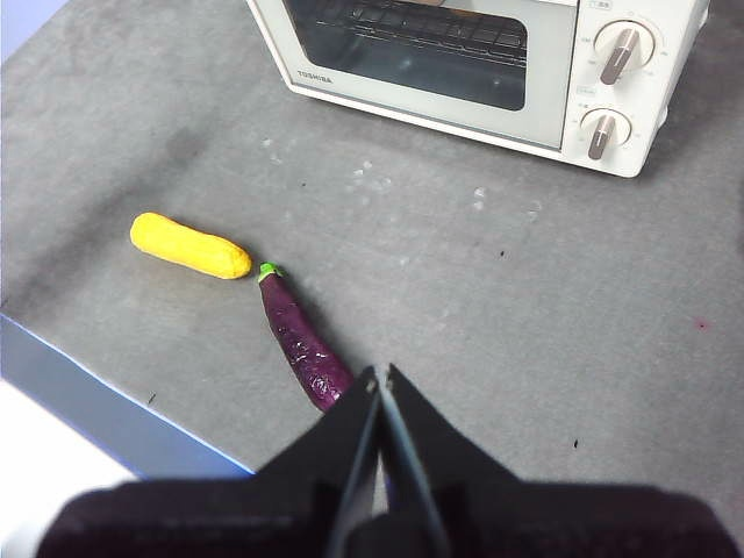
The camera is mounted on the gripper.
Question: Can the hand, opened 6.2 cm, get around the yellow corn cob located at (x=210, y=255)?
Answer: Yes

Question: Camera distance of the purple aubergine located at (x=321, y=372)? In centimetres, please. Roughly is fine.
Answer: Approximately 40 cm.

